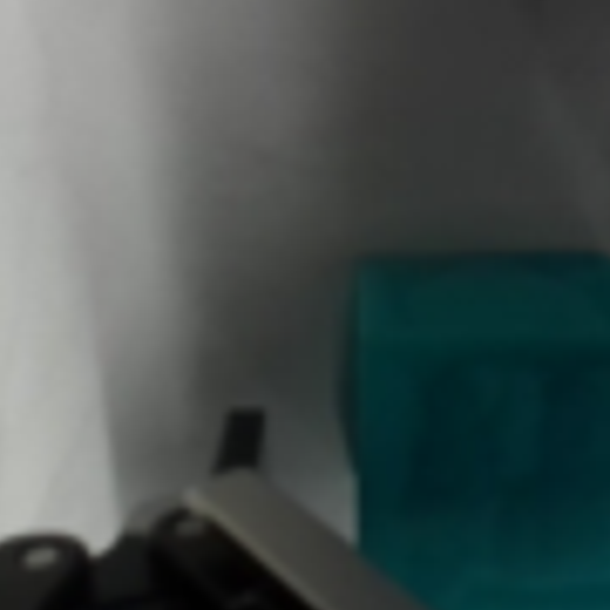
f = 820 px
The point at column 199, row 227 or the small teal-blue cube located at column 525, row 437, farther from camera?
point at column 199, row 227
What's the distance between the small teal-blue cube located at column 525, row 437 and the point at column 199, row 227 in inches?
3.2
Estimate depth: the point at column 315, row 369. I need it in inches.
7.2
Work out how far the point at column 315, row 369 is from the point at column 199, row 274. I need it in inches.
1.3
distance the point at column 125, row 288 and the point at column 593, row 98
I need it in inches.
4.1
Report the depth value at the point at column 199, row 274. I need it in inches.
7.0
